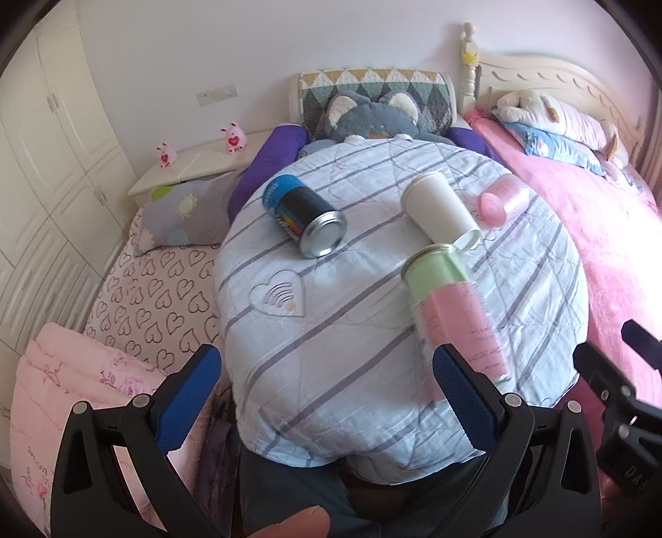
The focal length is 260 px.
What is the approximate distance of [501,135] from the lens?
0.808m

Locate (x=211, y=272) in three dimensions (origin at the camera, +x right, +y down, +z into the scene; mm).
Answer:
(-430, -2, 899)

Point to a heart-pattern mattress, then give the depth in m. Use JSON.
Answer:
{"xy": [157, 290], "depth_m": 0.887}

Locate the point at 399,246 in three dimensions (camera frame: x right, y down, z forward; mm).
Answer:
(92, -33, 302)

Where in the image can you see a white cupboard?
[41,166]

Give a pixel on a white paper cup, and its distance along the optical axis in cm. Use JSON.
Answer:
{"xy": [439, 209], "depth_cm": 26.4}

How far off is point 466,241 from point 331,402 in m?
0.229

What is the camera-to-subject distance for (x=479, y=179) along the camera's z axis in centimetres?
37.5

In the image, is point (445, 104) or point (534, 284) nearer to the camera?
point (534, 284)

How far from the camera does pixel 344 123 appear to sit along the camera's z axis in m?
0.872

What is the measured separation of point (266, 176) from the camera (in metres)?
0.730

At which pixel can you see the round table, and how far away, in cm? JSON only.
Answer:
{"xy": [331, 352], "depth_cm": 23.0}

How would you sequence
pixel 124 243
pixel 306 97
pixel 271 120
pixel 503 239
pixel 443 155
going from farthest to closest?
pixel 124 243, pixel 271 120, pixel 306 97, pixel 443 155, pixel 503 239

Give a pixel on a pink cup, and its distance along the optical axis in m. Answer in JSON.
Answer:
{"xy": [503, 203], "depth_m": 0.264}

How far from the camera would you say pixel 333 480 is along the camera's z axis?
31.0cm

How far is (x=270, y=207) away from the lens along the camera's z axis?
315mm

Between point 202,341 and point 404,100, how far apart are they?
1.150 m

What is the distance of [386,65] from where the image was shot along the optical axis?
0.893 metres

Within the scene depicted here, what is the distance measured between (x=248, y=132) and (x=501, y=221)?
1.395 metres

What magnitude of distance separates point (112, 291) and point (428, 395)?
135.1 cm

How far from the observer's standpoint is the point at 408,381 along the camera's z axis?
0.203m

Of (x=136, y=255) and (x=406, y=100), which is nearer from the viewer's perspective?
(x=406, y=100)
